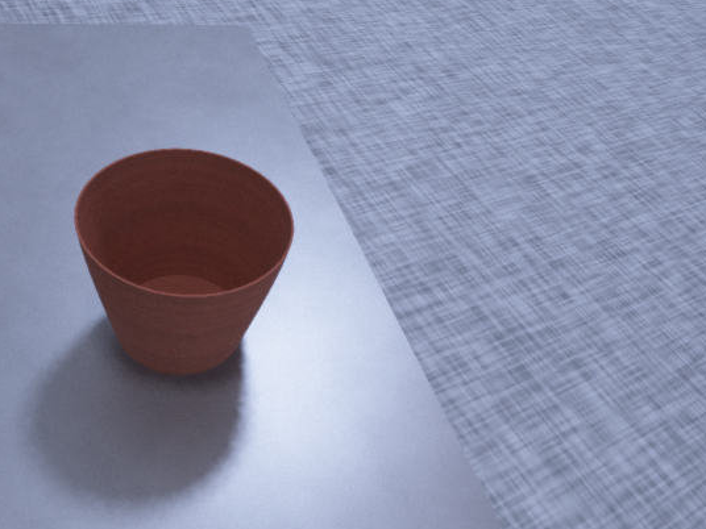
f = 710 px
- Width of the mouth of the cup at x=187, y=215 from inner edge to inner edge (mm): 94 mm
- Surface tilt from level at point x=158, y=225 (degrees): 78°
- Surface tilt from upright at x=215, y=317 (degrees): 10°
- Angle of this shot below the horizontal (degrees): 44°
